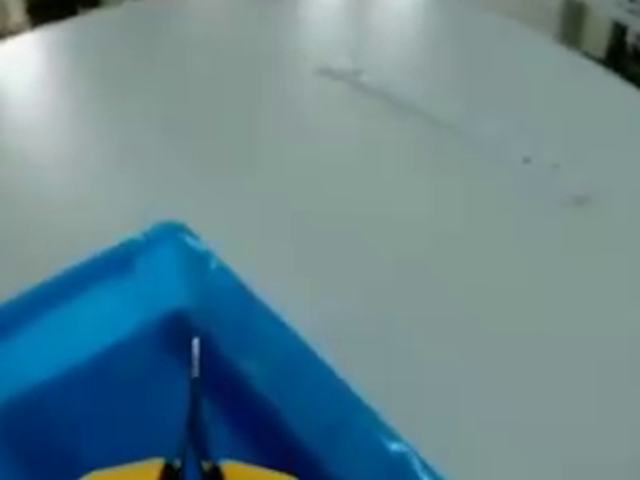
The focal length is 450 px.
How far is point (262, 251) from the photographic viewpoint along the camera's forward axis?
10.12 inches

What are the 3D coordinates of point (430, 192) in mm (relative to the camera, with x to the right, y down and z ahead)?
(82, -33, 319)

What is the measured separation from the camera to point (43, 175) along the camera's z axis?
11.25 inches

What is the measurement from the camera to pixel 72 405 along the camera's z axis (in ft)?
0.549

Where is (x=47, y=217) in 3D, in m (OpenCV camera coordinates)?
(-0.177, -0.015, 0.253)

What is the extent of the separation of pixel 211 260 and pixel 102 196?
15.0 centimetres

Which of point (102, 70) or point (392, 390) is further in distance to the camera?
point (102, 70)

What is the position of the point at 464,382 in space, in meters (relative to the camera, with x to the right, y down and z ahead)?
(0.077, 0.069, 0.212)

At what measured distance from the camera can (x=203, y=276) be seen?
0.599 ft

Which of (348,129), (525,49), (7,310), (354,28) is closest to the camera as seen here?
(7,310)

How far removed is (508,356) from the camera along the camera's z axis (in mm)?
226

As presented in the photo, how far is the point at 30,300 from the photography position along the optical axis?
14.9 cm

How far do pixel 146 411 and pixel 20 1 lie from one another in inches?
109.94

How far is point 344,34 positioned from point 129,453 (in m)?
0.552

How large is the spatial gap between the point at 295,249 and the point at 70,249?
0.136 meters

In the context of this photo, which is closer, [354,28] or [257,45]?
[257,45]

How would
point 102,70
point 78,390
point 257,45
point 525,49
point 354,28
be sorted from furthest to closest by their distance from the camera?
point 525,49 → point 354,28 → point 257,45 → point 102,70 → point 78,390

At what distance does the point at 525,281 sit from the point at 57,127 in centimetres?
39.0

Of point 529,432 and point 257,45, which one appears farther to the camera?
point 257,45

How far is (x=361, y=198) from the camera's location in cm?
30.3

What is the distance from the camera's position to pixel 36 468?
143 mm

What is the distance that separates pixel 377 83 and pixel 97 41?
0.372 meters

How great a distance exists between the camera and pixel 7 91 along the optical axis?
39.0 cm
